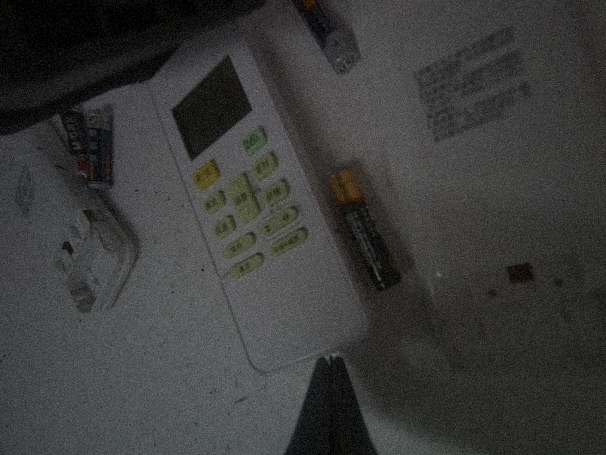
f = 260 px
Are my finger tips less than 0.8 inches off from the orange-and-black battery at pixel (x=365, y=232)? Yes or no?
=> No
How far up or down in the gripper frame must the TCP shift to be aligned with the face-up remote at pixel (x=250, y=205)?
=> 1.9 inches up
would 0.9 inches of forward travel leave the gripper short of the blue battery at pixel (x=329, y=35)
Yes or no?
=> Yes
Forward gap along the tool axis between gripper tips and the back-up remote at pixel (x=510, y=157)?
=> 0.2 inches
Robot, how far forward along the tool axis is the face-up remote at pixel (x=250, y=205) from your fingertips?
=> 1.1 inches
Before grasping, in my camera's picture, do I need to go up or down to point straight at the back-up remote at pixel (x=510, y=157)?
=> Up
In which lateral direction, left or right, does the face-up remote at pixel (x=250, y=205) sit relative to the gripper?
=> Left
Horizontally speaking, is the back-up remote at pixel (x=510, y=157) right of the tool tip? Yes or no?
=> Yes
